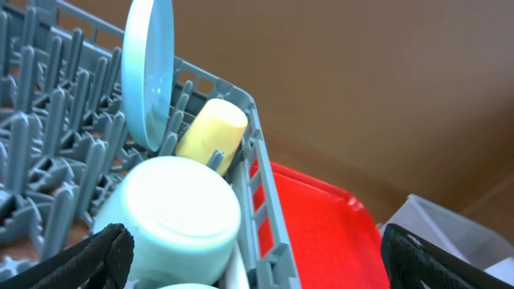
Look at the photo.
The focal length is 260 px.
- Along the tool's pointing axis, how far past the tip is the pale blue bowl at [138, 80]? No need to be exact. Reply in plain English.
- 151 millimetres ahead.
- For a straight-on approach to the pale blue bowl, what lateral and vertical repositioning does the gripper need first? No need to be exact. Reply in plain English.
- I'd say 101 millimetres left and 25 millimetres up.
